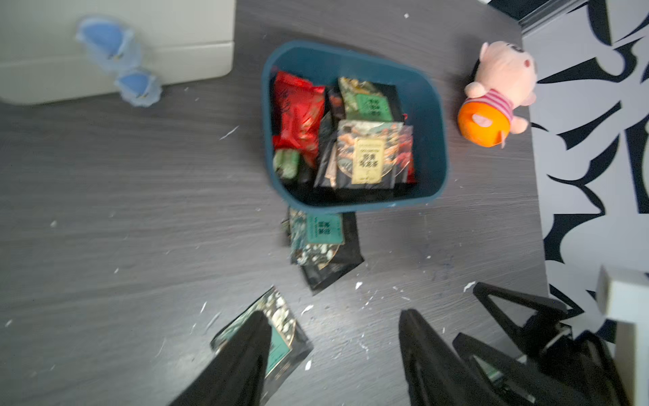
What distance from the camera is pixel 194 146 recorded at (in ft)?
0.779

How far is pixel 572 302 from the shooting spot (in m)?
0.548

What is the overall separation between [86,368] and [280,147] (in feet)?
0.792

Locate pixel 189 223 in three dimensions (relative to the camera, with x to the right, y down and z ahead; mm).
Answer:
(-142, 26, 230)

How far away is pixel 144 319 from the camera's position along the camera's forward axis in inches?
8.21

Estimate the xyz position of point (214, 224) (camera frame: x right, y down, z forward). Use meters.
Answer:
(-0.122, 0.028, 0.240)

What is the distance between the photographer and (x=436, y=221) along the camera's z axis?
385 millimetres

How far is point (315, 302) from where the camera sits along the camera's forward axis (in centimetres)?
28.1

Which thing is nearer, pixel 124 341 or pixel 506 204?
pixel 124 341

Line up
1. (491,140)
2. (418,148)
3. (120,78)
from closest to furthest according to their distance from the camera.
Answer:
(120,78)
(418,148)
(491,140)

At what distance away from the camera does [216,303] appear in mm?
234

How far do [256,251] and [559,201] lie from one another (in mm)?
724

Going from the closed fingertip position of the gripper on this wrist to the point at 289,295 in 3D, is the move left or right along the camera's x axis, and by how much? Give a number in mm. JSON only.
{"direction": "left", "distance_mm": 47}

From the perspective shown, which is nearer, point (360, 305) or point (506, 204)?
point (360, 305)

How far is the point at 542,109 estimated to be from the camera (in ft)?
1.935

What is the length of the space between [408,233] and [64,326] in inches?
15.08

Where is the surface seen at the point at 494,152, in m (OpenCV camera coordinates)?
(0.343, -0.086, 0.475)

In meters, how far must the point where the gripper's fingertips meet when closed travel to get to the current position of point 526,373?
0.165

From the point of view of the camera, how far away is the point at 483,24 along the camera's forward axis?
1.640 ft

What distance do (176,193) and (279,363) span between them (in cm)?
20.5

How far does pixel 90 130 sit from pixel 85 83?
3.8 centimetres

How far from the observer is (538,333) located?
23.8cm

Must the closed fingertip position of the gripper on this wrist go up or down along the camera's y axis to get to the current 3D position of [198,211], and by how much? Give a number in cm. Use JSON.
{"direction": "up", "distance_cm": 3.6}

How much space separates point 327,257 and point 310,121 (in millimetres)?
145

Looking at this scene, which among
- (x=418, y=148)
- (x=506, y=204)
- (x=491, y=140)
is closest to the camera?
(x=418, y=148)

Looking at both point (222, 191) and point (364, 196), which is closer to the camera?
point (222, 191)

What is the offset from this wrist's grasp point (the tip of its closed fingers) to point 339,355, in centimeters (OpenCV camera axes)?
(1.2, 13.9, 19.3)
